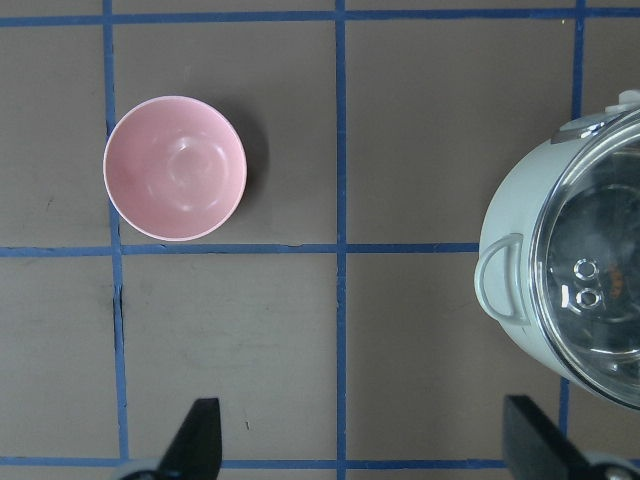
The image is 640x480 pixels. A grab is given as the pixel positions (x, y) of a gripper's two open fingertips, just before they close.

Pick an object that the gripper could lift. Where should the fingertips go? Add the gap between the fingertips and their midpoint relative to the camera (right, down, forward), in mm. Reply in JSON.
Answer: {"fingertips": [[170, 247], [181, 186]], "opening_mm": 63, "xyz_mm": [-149, -22, 465]}

